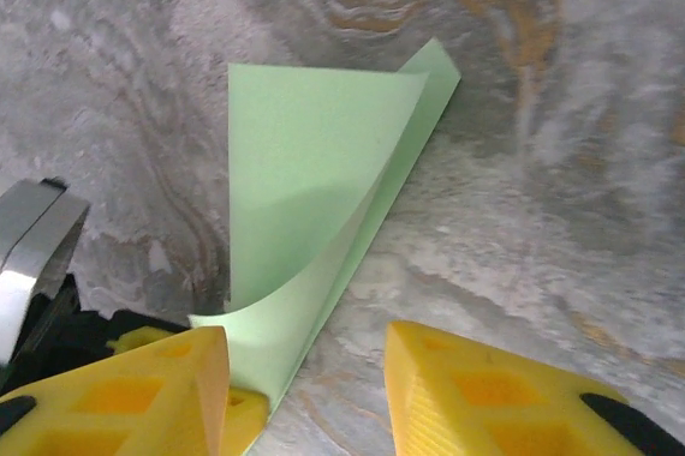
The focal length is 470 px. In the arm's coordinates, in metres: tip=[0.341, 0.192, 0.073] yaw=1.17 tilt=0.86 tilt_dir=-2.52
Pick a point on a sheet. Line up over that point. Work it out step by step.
Sheet: pixel (301, 192)
Where the gripper would land: (444, 285)
Gap right in the image ≈ -0.052 m
Gap up in the image ≈ 0.025 m
Image right, in the arm's axes = (cos(yaw), sin(yaw)) = (cos(1.17), sin(1.17)) = (0.390, 0.921)
Image up, in the arm's axes = (-sin(yaw), cos(yaw)) = (-0.921, 0.390)
Move = gap right × image right + gap up × image up = -0.052 × (0.390, 0.921) + 0.025 × (-0.921, 0.390) = (-0.043, -0.038) m
Goal = tip + move = (0.341, 0.192) + (-0.043, -0.038) = (0.298, 0.154) m
Length of the move = √((-0.043)² + (-0.038)²) = 0.057 m
Lined up before moving (within 0.02 m)? 0.057 ≥ 0.02, so no
